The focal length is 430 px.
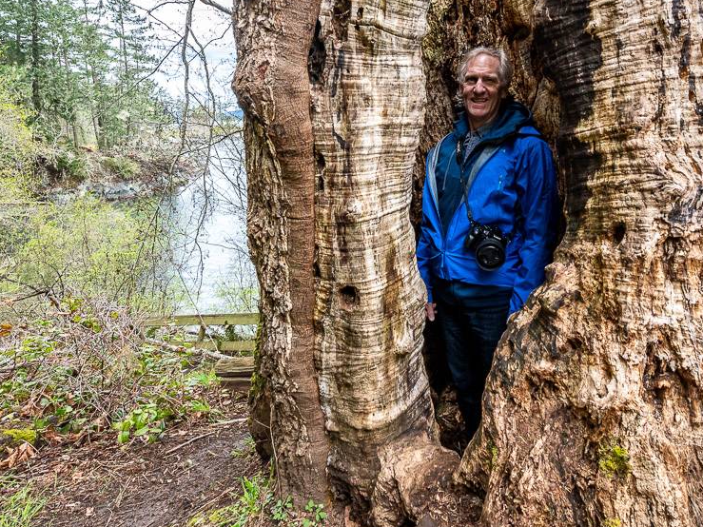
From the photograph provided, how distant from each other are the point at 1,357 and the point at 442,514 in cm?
404

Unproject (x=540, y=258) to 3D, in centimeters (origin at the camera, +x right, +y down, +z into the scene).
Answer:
(93, -4, 206)

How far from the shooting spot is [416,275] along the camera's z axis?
213 centimetres

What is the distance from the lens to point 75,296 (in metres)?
5.19

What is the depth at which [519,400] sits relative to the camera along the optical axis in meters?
1.74

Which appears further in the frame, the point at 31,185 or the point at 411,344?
the point at 31,185

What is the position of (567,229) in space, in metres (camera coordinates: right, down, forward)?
(0.93, -0.15, 1.78)

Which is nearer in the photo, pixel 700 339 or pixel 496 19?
pixel 700 339

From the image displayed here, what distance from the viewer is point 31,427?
371 centimetres

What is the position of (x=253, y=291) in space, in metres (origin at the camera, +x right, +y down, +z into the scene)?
(-1.87, 0.48, 8.75)

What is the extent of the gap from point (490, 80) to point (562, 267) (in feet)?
3.51

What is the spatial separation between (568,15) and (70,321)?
186 inches

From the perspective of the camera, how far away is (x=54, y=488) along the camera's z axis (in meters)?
3.25

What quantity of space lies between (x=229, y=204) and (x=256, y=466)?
7.93 feet

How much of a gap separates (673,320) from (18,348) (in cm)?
488

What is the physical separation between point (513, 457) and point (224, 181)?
11.3 feet

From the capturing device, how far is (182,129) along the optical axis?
3246 millimetres

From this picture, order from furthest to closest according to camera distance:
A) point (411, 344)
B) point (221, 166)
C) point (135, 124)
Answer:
point (135, 124) → point (221, 166) → point (411, 344)

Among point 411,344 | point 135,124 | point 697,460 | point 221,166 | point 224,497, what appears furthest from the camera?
point 135,124

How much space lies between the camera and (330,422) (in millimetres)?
2161

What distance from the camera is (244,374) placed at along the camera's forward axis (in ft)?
14.8

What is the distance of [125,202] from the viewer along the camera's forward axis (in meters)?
17.3

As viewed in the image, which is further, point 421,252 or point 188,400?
point 188,400
